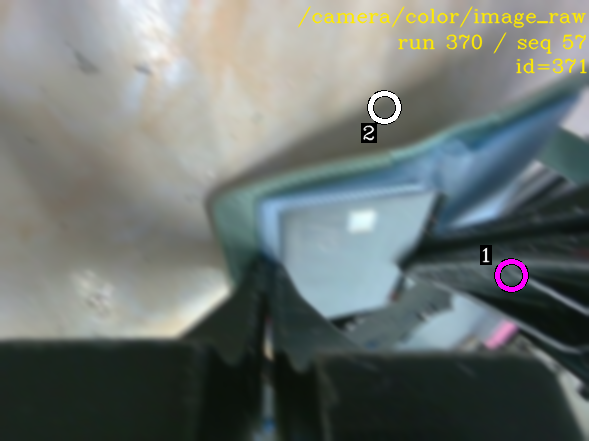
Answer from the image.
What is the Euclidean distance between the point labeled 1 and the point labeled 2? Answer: Just about 77 millimetres.
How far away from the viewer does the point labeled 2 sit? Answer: Close to 143 millimetres.
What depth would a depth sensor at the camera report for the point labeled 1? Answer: Depth: 150 millimetres.
